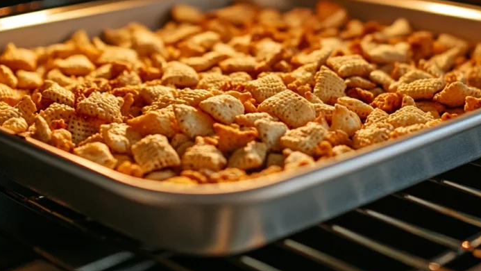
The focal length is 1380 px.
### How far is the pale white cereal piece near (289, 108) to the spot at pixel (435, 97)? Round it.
Somewhere around 3 in.

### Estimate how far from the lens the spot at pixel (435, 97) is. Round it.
About 24 in from the camera.

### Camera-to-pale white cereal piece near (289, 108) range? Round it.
Depth: 23 in.

